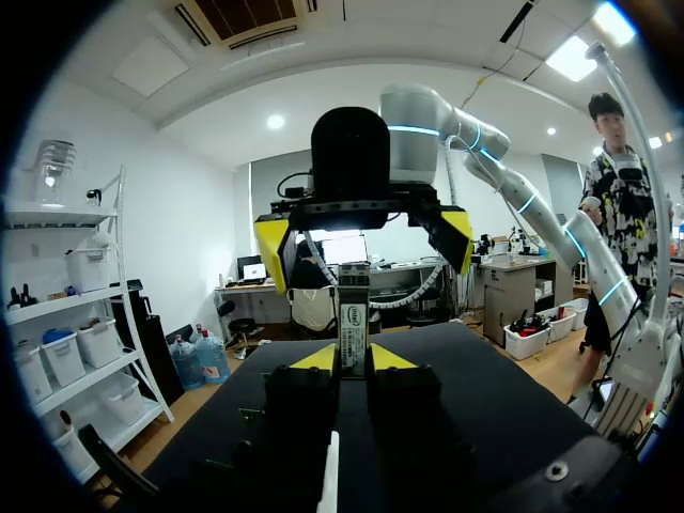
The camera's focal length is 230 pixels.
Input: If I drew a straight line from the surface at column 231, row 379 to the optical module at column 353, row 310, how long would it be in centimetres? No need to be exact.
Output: I'd say 54 centimetres.
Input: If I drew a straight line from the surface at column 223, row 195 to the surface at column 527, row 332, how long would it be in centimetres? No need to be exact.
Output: I'd say 392 centimetres.
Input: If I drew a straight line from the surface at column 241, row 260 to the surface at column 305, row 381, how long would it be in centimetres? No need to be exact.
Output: I'd say 342 centimetres.
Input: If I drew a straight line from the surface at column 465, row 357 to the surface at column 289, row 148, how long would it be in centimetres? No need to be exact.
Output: I'd say 318 centimetres.
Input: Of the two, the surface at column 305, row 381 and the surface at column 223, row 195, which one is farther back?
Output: I'd go with the surface at column 223, row 195.
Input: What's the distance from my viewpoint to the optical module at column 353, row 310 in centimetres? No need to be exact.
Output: That's 10 centimetres.
